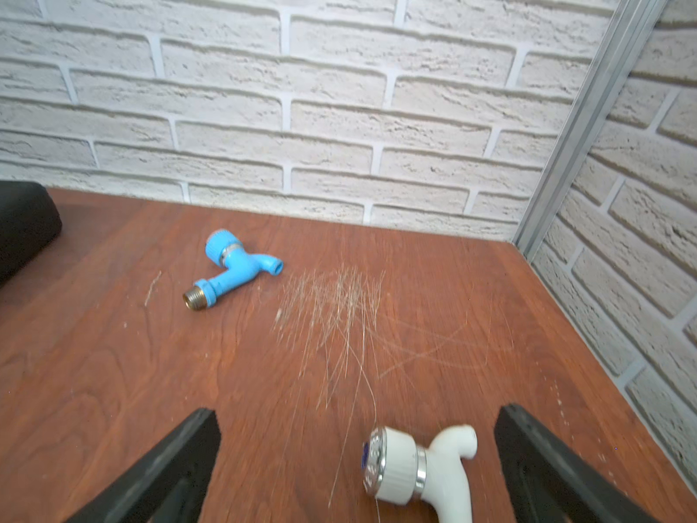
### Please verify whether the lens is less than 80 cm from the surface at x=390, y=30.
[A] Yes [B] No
[A]

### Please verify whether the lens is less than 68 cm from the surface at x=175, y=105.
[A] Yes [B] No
[A]

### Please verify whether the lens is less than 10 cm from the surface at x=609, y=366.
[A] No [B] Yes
[A]

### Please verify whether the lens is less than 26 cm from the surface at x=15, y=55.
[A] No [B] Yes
[A]

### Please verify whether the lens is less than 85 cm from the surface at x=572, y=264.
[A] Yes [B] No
[A]

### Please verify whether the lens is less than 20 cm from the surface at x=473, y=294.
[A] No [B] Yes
[A]

